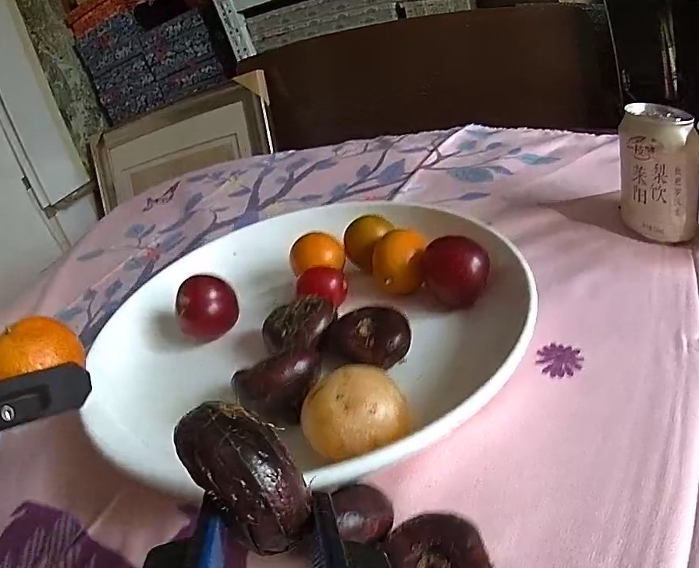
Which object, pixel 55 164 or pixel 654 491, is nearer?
pixel 654 491

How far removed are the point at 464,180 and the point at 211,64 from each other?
1131 mm

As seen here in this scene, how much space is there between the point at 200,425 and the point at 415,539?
0.276 feet

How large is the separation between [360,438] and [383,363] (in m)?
0.060

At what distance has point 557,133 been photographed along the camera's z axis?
1.660 ft

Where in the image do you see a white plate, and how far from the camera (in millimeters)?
(506, 354), 190 millimeters

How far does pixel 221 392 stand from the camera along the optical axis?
9.78 inches

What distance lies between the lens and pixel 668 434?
170mm

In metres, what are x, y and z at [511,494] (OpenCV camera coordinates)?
(0.067, 0.079, 0.170)

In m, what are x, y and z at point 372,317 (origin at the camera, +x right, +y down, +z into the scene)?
(0.011, 0.016, 0.241)

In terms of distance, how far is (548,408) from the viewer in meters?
0.202

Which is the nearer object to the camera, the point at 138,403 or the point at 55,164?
the point at 138,403

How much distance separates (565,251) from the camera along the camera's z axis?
30.7 cm

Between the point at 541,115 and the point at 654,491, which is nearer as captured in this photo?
the point at 654,491

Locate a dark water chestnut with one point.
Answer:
(246, 470)

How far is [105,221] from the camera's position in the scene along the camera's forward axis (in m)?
0.628

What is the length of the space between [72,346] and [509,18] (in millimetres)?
1092

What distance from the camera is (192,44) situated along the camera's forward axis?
1.260 meters

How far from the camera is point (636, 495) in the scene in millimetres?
152

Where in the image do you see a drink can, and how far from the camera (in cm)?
(654, 169), 27.4 cm
